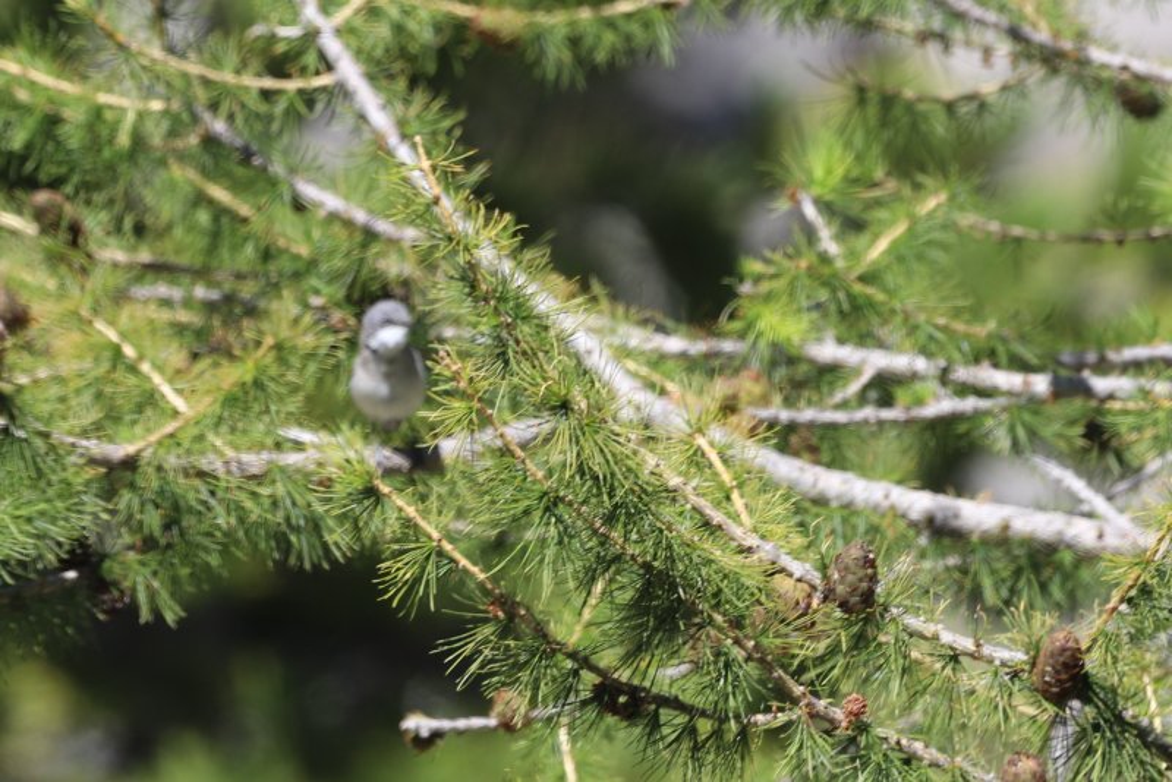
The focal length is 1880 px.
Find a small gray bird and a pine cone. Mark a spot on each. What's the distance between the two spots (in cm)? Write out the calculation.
Small gray bird: at (387, 366), depth: about 108.4 cm
Pine cone: at (1059, 667), depth: about 77.9 cm
Difference across the image: about 33.6 cm
Depth difference = 108.4 - 77.9 = 30.5 cm
Distance = sqrt(difference across the image^2 + depth difference^2) = sqrt(33.6^2 + 30.5^2) = 45.4 cm
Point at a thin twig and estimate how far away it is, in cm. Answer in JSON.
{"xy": [306, 186], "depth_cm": 121.1}
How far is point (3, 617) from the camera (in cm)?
98.8
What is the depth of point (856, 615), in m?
0.800
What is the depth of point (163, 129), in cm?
122.4
